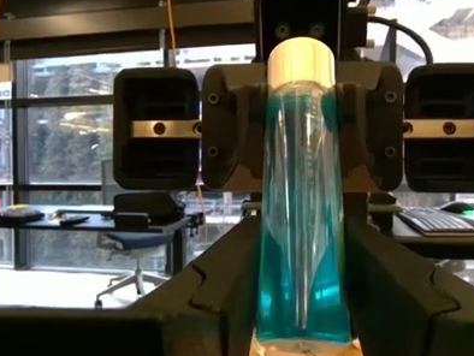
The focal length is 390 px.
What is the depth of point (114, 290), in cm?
325.1
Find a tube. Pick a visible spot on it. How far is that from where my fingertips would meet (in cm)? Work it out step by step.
Where the fingertips would meet: at (299, 233), depth ≈ 11.0 cm
Tube: at (303, 322), depth ≈ 8.0 cm
Ahead = object depth − fingertip depth = 8.0 − 11.0 = -3.0 cm
Right of the fingertips ≈ -0.2 cm
Down from the fingertips ≈ 1.3 cm
Distance = √(ahead² + right² + down²) = √((-3.0)² + (-0.2)² + 1.3²) = 3.3 cm
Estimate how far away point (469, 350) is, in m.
0.050
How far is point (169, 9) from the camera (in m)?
3.266
